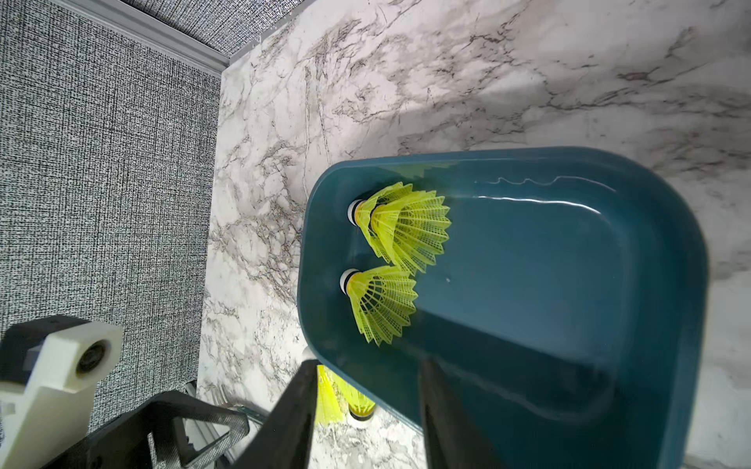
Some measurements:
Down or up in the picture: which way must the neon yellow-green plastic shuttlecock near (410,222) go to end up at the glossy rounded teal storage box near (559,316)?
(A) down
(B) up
A
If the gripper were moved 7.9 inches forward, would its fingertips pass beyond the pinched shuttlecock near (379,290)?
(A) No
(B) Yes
B
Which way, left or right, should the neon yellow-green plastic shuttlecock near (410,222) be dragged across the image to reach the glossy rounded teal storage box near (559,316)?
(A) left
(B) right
B
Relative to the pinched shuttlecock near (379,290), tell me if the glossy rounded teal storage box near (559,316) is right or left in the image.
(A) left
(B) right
B
